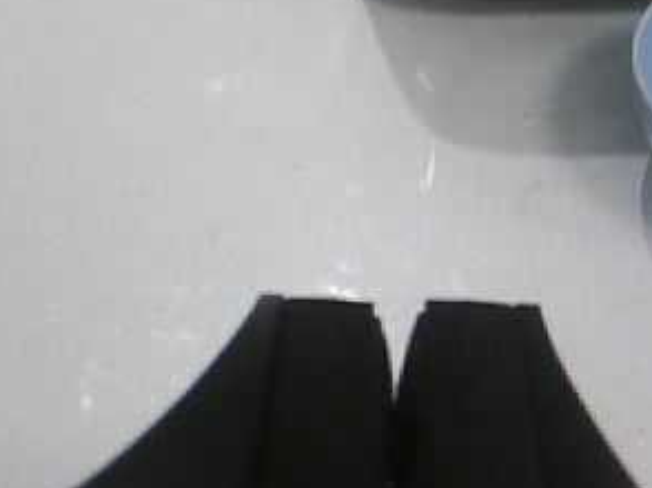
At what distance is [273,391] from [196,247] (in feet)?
1.189

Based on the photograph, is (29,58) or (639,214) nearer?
(639,214)

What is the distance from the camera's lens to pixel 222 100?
0.509 metres

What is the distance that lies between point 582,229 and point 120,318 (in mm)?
191

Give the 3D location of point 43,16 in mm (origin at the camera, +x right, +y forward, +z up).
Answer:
(-142, 553, 115)

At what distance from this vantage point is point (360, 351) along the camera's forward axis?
107 mm

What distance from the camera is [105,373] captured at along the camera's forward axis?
1.397ft

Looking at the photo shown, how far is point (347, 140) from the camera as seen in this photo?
49.0cm

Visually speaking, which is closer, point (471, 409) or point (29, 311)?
point (471, 409)

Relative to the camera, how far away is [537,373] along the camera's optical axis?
10.3 cm

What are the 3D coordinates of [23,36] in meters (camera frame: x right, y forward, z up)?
(-0.150, 0.544, 0.103)

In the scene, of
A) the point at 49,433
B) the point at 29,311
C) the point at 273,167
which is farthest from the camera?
the point at 273,167

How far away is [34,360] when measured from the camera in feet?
1.417

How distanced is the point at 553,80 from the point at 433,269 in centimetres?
12.5

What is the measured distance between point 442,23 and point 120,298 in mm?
211

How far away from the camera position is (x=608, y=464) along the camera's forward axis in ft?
0.293

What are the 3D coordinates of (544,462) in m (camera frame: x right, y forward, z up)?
(0.018, 0.090, -0.018)

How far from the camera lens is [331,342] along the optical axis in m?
0.109

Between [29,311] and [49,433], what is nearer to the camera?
[49,433]

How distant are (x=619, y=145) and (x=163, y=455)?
423mm

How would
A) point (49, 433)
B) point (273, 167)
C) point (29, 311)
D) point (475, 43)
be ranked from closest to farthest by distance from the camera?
point (49, 433)
point (29, 311)
point (273, 167)
point (475, 43)

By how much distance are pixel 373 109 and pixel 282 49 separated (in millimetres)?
61

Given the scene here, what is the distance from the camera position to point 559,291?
1.427 feet
